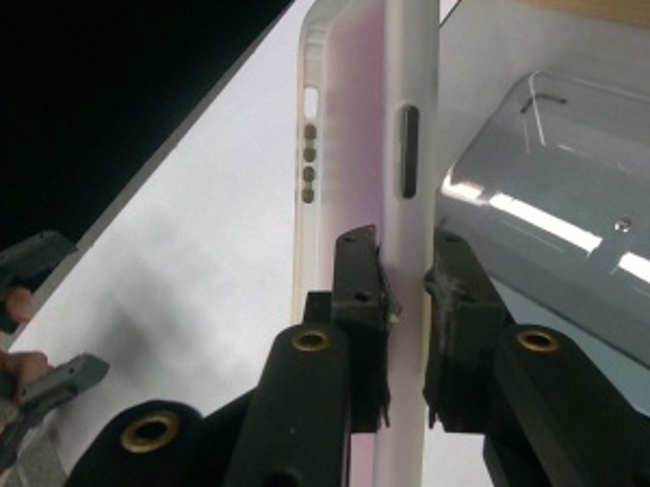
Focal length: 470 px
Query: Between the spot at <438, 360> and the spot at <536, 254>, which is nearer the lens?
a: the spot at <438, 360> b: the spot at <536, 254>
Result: a
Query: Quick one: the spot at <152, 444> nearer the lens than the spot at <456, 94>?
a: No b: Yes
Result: b
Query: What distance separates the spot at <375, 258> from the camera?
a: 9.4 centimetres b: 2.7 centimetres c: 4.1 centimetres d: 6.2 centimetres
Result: a
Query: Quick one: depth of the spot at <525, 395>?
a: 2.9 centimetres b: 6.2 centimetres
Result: b
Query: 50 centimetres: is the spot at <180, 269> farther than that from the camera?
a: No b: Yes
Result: a
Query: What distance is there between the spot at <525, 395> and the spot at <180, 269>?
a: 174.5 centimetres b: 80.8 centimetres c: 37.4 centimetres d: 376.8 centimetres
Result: c
